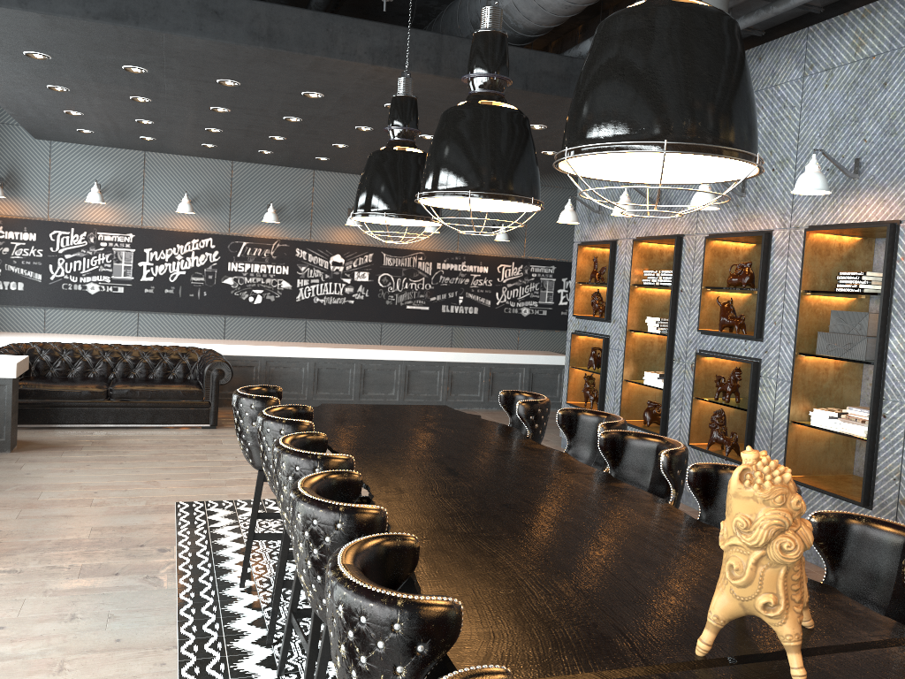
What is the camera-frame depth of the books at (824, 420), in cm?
551.4
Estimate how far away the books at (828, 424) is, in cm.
550.4
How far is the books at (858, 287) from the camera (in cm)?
533.1
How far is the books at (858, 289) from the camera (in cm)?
534.5
